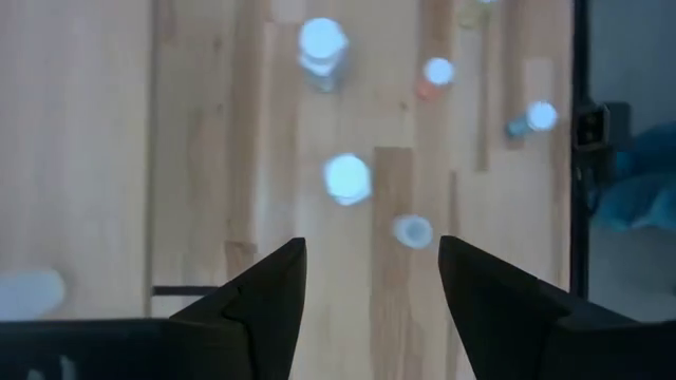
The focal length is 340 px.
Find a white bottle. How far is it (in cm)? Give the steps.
Position in the image: (322, 40)
Edge pixels: (299, 53), (346, 55)
Apparent size = √((346 − 299)² + (55 − 53)²) = 47 px
Actual size ≈ 4.6 cm
Distance from the camera = focal length × actual size ÷ apparent size = 340 × 4.6 ÷ 47 = 33.3 cm
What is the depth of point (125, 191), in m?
0.255
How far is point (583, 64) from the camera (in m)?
0.401
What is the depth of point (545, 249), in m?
0.397
